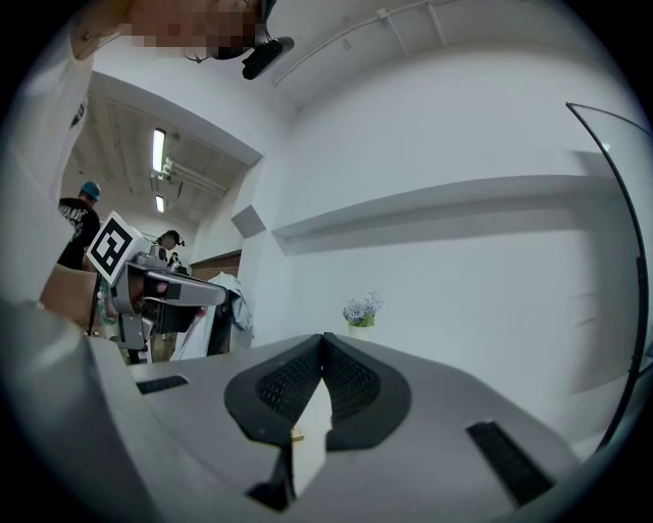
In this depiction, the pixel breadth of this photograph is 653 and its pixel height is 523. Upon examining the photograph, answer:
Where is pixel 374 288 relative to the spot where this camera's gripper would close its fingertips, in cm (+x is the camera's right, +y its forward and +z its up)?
(22.6, 58.2, -8.3)

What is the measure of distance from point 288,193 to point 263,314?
0.850 meters

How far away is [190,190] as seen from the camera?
2.796 metres

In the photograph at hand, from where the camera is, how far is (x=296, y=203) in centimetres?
93.6

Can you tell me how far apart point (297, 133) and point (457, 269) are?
5.507 ft

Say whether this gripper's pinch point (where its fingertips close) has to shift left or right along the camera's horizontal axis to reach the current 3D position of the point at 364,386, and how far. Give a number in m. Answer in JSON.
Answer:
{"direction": "right", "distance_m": 0.026}

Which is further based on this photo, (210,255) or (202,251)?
(202,251)

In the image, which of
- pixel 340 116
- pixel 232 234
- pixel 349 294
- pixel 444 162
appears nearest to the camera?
pixel 444 162

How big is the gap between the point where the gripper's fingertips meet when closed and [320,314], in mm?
767

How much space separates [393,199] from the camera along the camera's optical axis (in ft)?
1.955

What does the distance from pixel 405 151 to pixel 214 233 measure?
2922mm

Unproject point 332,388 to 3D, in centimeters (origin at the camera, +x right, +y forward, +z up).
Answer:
(0.3, 8.7, -8.8)

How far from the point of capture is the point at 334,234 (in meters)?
0.900

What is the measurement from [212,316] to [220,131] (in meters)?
1.302

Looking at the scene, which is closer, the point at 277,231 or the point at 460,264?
the point at 460,264

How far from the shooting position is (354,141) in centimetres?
76.5

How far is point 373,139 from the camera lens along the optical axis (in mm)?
687

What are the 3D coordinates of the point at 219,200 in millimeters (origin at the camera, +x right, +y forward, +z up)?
(-2295, 2782, 1243)

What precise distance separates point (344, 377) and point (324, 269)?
80.6 cm

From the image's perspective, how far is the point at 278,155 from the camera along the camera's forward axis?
1.135m

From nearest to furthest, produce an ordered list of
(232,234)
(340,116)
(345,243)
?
1. (345,243)
2. (340,116)
3. (232,234)

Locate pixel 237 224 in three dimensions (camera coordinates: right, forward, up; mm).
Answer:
(-767, 1184, 296)

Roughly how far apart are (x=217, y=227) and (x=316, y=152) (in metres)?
2.229

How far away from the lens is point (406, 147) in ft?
1.858

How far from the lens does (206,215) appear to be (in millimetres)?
3514

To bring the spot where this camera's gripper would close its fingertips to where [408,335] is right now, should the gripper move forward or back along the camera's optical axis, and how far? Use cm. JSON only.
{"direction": "forward", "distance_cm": 44.5}

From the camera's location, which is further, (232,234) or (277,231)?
(232,234)
